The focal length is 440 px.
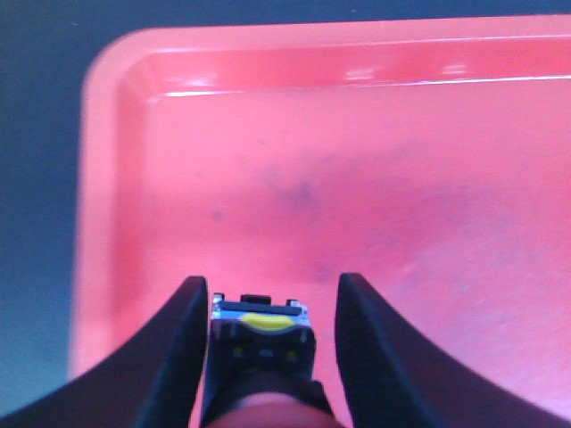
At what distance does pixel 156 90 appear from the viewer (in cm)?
25.0

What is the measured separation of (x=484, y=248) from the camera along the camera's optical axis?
256mm

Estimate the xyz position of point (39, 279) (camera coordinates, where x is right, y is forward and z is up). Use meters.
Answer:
(-0.122, 0.230, -0.044)

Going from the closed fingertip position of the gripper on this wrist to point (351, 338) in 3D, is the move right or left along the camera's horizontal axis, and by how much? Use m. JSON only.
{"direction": "right", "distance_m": 0.018}

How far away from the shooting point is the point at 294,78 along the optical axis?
255 mm

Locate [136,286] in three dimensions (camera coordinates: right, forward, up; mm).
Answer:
(-73, 232, -49)

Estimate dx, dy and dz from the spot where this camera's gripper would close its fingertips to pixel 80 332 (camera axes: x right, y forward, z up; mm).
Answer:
(-90, 85, -34)

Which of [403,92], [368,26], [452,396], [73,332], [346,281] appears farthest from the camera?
[403,92]

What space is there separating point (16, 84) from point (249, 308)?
8.56 inches

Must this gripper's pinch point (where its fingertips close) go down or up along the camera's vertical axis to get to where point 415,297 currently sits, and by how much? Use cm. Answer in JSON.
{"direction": "down", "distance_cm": 2.7}

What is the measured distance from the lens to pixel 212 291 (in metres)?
0.236

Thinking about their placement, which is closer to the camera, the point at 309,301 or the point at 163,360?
the point at 163,360

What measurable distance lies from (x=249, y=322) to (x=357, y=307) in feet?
0.086

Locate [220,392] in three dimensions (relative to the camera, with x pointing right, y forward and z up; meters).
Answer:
(-0.012, 0.095, -0.043)

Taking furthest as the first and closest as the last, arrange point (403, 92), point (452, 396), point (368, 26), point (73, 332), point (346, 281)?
point (403, 92) > point (368, 26) > point (73, 332) > point (346, 281) > point (452, 396)

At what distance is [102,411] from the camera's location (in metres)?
0.061

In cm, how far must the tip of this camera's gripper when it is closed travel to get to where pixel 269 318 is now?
1.1

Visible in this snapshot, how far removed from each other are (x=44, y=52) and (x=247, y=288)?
7.07 inches

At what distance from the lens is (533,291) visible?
0.254 metres

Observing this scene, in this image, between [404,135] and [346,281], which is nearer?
[346,281]

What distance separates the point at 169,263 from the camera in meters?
0.237

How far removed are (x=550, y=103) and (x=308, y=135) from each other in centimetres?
15.6

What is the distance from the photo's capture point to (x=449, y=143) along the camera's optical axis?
0.269m

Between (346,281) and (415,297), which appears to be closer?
(346,281)

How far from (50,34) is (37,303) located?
0.154m

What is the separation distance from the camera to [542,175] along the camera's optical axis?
271 millimetres

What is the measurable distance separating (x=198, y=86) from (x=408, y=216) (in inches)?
5.58
